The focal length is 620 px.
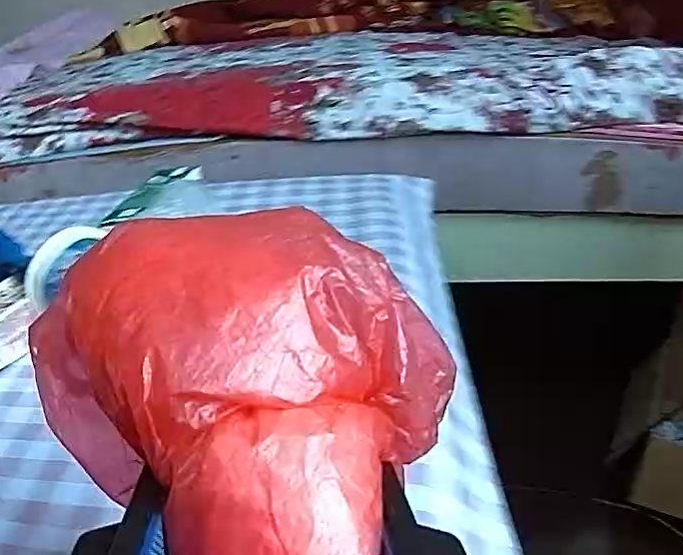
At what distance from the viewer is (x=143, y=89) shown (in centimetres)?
76.8

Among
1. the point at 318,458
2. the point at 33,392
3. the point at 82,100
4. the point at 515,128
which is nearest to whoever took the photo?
the point at 318,458

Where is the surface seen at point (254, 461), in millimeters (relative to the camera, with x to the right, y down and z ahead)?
(-13, 28, 91)

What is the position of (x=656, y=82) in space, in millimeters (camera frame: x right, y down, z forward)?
(419, -259, 704)

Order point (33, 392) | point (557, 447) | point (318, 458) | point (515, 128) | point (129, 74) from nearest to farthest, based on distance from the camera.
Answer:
point (318, 458) < point (33, 392) < point (515, 128) < point (557, 447) < point (129, 74)

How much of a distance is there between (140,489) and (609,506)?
2.720 feet

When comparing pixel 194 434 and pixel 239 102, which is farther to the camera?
pixel 239 102

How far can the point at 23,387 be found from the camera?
0.332 m

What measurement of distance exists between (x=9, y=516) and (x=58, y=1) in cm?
222.5

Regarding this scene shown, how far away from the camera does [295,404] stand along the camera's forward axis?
0.099 meters

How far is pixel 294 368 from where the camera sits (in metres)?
0.101

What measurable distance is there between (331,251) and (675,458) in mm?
777

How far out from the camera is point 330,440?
0.316 ft

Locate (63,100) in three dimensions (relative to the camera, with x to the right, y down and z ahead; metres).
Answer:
(-0.376, -0.252, 0.763)

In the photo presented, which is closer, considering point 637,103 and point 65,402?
point 65,402

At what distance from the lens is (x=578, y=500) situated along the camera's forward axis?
0.775m

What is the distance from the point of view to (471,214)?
743 millimetres

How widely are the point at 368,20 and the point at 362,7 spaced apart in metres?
0.061

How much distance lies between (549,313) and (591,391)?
25.5cm

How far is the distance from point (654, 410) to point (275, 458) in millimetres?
844

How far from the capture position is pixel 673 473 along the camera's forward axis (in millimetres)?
704

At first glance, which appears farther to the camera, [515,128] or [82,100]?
[82,100]

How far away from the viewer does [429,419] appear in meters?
0.117
